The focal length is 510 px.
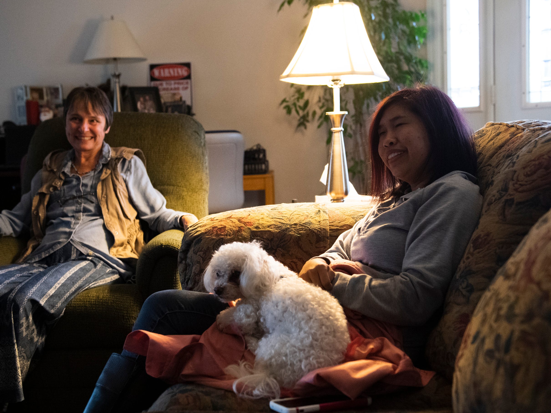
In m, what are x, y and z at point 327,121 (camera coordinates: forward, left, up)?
(3.47, -0.35, 0.58)

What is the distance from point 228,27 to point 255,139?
0.80 m

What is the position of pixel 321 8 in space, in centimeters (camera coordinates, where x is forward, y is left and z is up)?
(192, -17, 75)

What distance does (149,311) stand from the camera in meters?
1.18

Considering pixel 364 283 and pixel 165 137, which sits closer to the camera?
pixel 364 283

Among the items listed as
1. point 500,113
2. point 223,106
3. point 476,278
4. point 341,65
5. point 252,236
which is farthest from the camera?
point 223,106

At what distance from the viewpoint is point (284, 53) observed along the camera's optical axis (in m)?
3.57

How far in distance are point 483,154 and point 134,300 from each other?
43.7 inches

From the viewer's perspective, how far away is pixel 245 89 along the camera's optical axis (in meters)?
3.64

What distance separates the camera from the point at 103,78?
3712 mm

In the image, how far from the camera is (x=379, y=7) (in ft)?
10.4

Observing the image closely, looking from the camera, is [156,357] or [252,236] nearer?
[156,357]

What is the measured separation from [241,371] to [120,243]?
111 cm

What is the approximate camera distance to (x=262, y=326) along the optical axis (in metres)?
1.10

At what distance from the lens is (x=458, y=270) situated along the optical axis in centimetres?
103

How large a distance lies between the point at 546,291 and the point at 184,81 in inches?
132

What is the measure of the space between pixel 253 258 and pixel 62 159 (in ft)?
4.39

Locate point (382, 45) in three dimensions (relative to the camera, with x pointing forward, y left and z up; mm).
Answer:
(3157, -651, 987)

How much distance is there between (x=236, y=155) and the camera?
3.02 meters

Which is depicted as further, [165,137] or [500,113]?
[500,113]

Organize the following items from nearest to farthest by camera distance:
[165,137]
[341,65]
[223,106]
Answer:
[341,65] → [165,137] → [223,106]

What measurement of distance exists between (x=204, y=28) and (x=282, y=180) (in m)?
1.22

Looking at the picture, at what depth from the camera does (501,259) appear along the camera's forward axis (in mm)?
958
